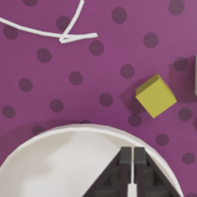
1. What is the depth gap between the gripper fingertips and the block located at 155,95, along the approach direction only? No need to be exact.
Around 8 cm to go.
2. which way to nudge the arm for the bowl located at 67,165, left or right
Left for the bowl located at 67,165.
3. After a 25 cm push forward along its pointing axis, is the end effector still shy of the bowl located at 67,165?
no
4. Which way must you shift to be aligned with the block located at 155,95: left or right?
Right, judging by the image.
